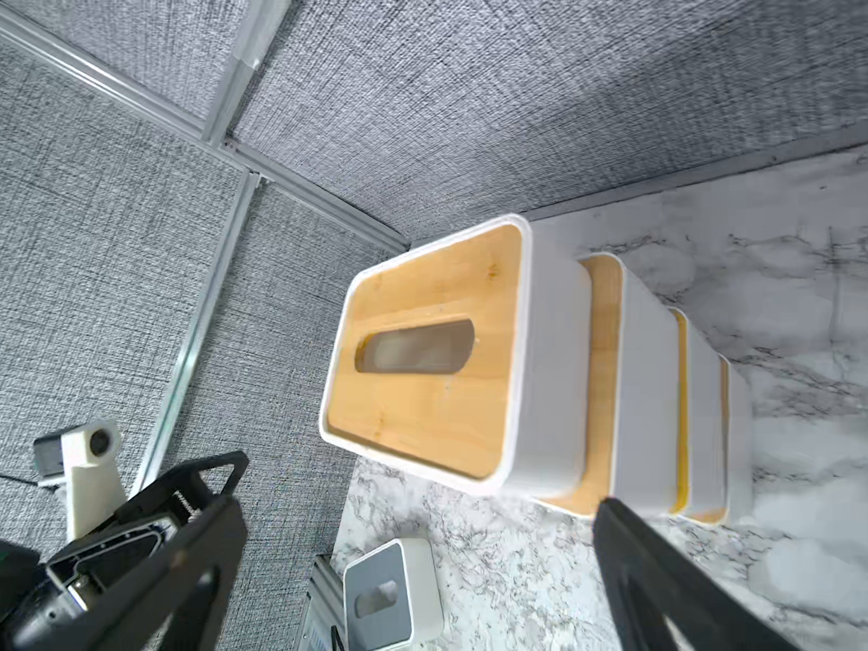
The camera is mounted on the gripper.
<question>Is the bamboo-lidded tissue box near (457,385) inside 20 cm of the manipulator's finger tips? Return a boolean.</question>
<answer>True</answer>
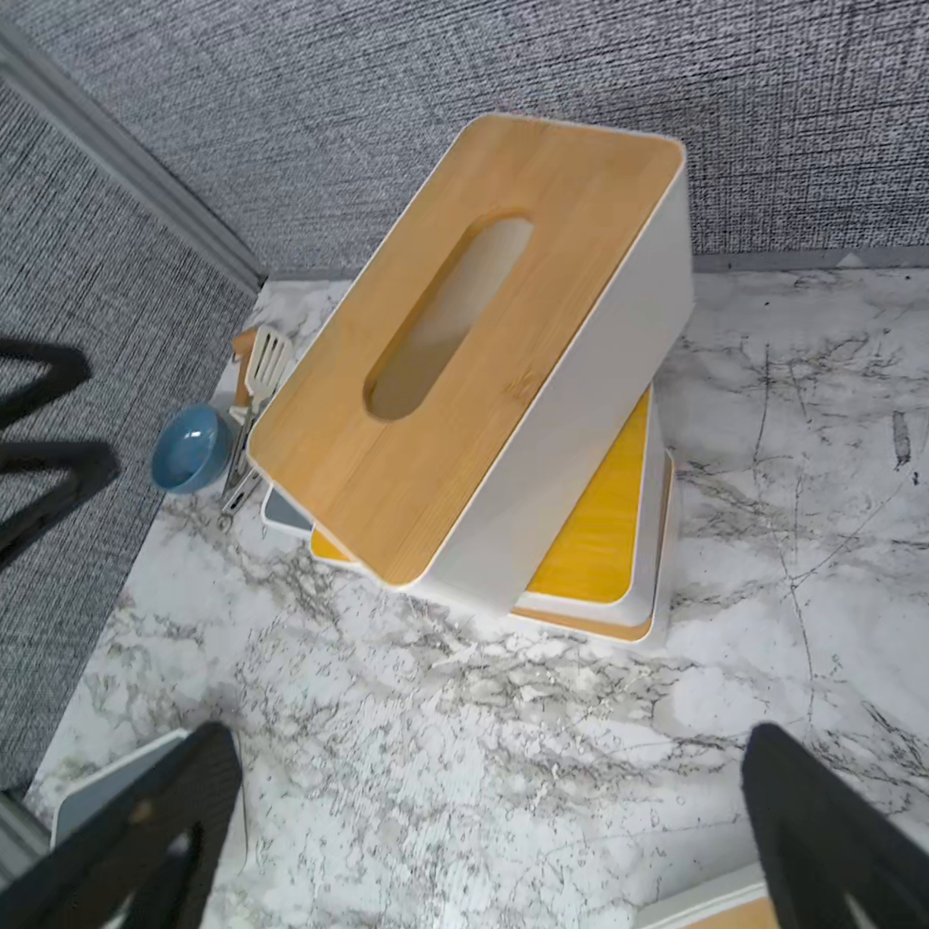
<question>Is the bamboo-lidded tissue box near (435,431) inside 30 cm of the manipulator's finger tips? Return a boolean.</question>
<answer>True</answer>
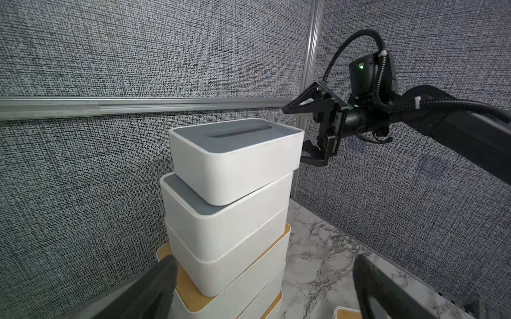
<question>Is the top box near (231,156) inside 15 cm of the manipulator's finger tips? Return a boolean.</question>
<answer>True</answer>
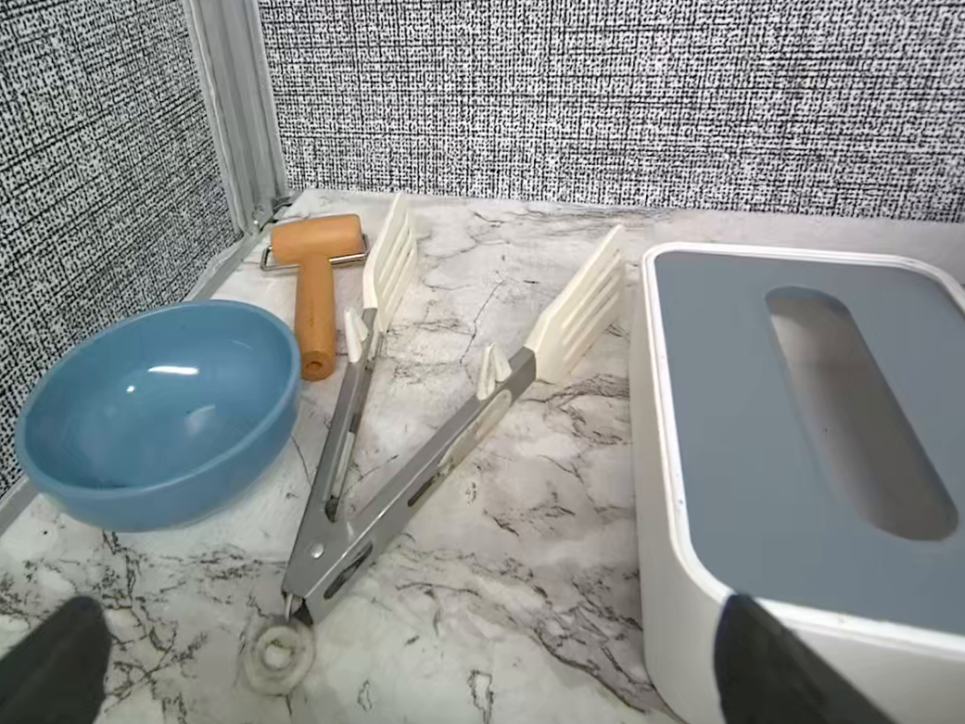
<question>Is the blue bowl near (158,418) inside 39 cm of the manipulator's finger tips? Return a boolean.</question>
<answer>True</answer>
